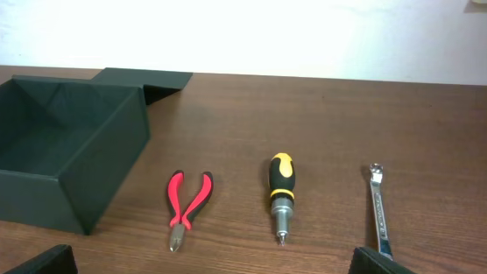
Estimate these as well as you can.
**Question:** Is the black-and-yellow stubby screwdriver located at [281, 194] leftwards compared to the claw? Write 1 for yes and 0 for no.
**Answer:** 0

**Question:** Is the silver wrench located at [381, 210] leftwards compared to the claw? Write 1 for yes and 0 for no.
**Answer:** 0

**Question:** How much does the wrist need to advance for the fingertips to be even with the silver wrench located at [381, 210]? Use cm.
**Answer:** 18.3 centimetres.

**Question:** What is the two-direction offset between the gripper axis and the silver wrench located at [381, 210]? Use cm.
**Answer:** Right: 18.2 centimetres; down: 10.8 centimetres.

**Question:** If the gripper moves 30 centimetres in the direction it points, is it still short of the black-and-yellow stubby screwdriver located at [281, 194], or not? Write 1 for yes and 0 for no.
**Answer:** 0

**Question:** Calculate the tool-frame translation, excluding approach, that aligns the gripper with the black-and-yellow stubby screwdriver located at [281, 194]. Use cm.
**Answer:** Right: 7.2 centimetres; down: 8.9 centimetres.

